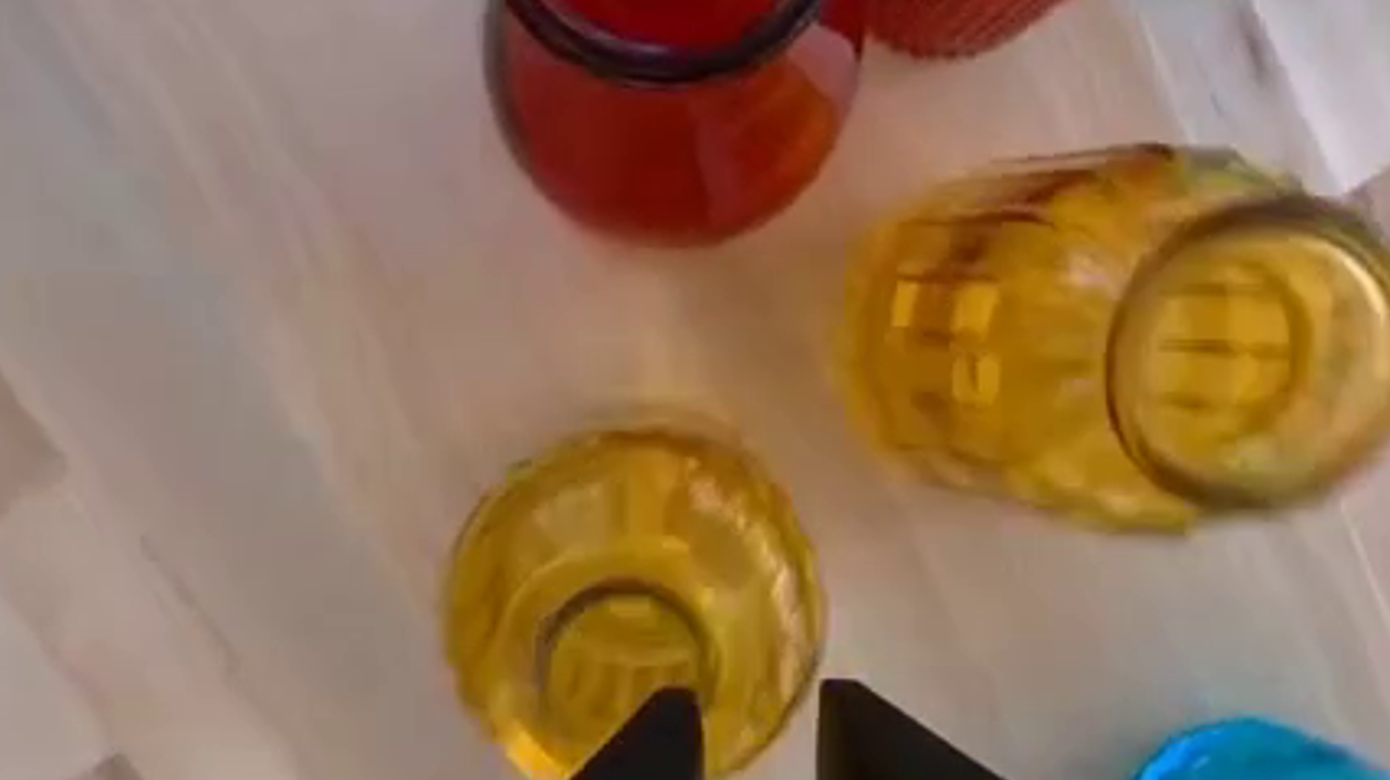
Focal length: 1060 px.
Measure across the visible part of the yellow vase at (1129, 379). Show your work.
Physical size ≈ 5.1 cm
Edges: (1118, 527), (1147, 147)
Size in pixels = √((1147 - 1118)² + (527 - 147)²) = 381 px
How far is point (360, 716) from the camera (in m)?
0.295
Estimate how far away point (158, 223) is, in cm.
26.7
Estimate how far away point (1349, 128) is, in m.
0.260
